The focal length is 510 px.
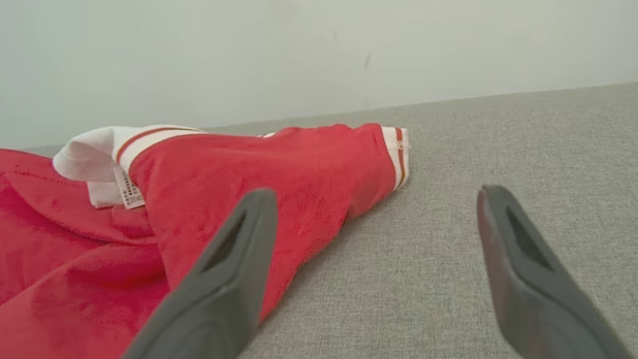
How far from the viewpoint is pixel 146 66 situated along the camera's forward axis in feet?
2.338

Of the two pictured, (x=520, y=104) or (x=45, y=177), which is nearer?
(x=45, y=177)

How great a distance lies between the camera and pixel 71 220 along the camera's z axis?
0.331 m

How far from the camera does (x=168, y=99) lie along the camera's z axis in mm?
729

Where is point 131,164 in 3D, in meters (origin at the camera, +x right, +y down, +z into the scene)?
(-0.093, -0.007, 0.270)

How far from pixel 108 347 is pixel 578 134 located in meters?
0.316

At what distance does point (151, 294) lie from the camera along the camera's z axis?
276 mm

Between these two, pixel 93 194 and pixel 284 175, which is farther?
pixel 93 194

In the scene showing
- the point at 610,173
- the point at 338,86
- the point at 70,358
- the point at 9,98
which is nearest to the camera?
the point at 70,358

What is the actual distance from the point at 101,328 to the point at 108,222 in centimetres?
8.5

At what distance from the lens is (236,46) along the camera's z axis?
0.668m

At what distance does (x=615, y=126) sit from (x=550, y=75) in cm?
27.1

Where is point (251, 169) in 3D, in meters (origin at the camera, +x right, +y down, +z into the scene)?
(-0.034, -0.005, 0.269)

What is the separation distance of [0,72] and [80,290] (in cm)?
63.3

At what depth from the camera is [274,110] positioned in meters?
0.695

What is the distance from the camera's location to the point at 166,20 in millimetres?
674

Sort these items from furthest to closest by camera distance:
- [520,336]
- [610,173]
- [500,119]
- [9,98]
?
[9,98] → [500,119] → [610,173] → [520,336]

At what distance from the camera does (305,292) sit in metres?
0.263

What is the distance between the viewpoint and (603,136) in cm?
32.8

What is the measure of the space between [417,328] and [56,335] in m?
0.170

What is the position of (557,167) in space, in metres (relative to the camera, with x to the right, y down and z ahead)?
(0.153, -0.008, 0.306)

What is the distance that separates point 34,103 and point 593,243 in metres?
0.779

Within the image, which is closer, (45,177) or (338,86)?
(45,177)
